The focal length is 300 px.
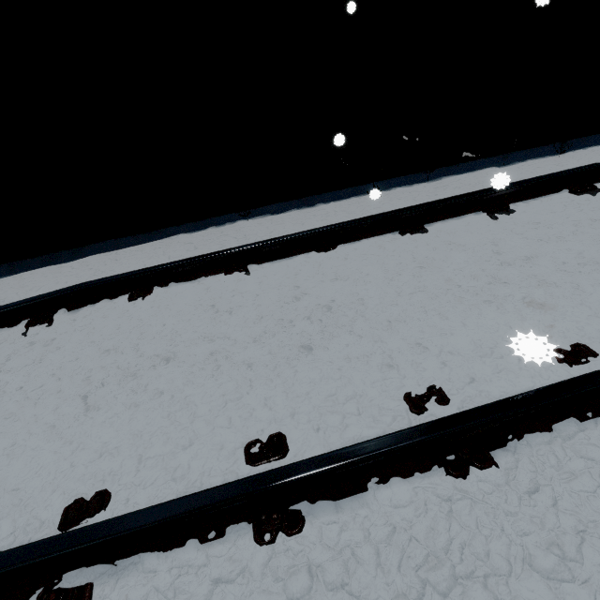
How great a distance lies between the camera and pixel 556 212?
9.58 ft

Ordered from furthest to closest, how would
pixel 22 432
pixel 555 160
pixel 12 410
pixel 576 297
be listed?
pixel 555 160
pixel 576 297
pixel 12 410
pixel 22 432

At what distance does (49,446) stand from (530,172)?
5.22m

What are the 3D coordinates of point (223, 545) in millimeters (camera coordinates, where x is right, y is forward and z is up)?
(-308, 1211, -990)

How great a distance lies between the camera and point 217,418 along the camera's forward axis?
1.67 m

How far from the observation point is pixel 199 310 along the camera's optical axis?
2461mm

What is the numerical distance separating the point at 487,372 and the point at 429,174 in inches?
151

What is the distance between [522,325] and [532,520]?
1117 mm

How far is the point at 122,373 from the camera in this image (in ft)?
6.66

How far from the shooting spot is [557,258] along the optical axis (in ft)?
7.80

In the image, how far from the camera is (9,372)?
7.15 feet

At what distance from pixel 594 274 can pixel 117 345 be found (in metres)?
3.56

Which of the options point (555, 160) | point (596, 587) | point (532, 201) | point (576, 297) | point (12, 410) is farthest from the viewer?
point (555, 160)

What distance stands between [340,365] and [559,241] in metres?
2.30

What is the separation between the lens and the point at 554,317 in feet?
6.22

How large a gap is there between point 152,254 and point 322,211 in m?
2.09

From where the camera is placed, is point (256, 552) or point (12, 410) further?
point (12, 410)

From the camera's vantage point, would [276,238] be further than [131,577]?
Yes

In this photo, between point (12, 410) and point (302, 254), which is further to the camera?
point (302, 254)

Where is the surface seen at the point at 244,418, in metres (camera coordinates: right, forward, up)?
(-0.30, 1.62, -0.64)

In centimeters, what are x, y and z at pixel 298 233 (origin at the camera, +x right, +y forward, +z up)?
(-1, 288, 64)

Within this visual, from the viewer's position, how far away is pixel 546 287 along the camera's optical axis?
6.95 feet

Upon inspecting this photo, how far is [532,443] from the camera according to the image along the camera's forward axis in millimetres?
1335
